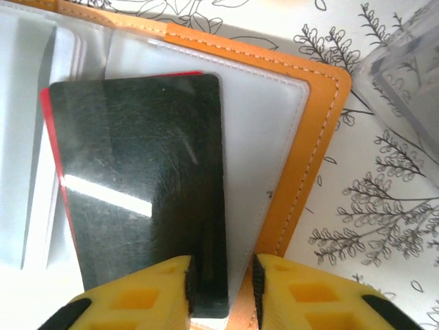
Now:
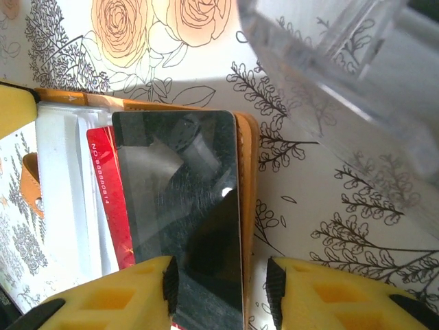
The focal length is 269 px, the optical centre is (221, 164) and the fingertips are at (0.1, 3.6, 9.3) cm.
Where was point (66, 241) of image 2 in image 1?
out of view
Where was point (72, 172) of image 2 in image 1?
[14, 107]
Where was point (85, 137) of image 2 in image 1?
[69, 58]
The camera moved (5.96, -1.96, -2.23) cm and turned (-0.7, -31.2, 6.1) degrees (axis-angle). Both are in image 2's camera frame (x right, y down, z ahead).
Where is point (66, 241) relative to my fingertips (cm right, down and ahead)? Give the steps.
Match in image 1: out of view, so can't triangulate
Estimated depth: about 15.3 cm
Right of the camera: about -9.0 cm
Down from the camera: about 4.4 cm
Offset = (right, down, depth) - fingertips = (-9.0, 4.4, 15.3) - (0.1, 3.6, 9.3) = (-9.1, 0.8, 6.0) cm
Between the fingers? no
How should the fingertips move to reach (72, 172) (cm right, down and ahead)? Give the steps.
Match in image 1: (14, 107)
Lens distortion: small
With the camera's turn undone = (14, 107) rotated by (0.7, 31.2, -6.1) degrees = (187, 127)
Shift in x = 187 - 72 = 115 px
Pixels from centre = 187 - 221 = -34 px
Depth = (focal length * move right - pixels from centre * move ahead) / shift = (269 * 5.96 - (-34) * (-2.23)) / 115 = (1603.24 - 75.82) / 115 = 1527.42 / 115 = 13.3 cm
Right of the camera = (x - centre x) * depth / focal length = (72 - 221) * 13.3 / 269 = -7.4 cm
Down from the camera = (y - centre y) * depth / focal length = (172 - 164) * 13.3 / 269 = 0.4 cm
Offset = (right, down, depth) - fingertips = (-7.4, 0.4, 13.3) - (0.1, 3.6, 9.3) = (-7.5, -3.2, 4.0) cm
Between the fingers? no
